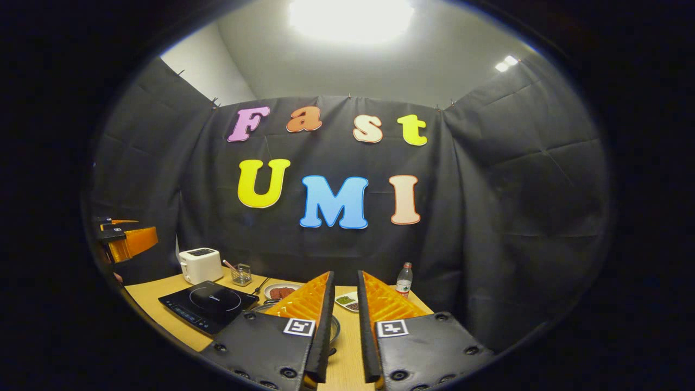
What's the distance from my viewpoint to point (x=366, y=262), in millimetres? About 855 millimetres.
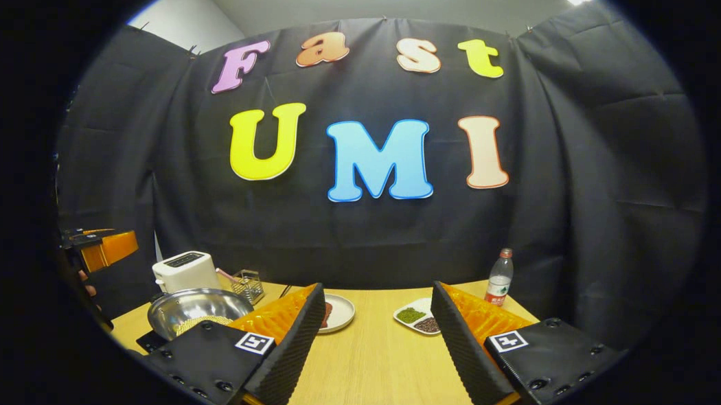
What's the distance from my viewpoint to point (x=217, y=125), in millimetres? About 741 millimetres.
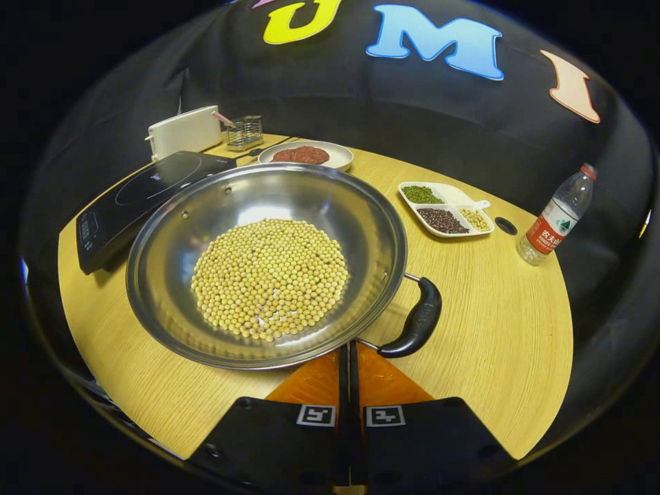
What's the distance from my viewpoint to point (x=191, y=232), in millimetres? About 227 millimetres.
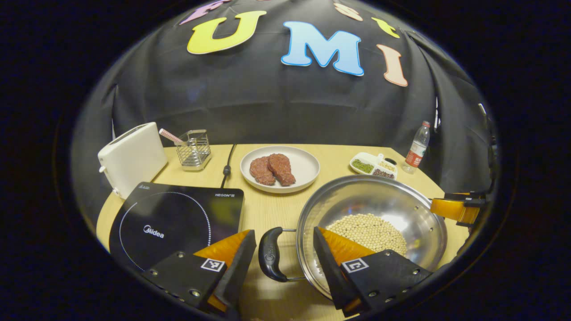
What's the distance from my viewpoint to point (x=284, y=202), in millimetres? About 292 millimetres.
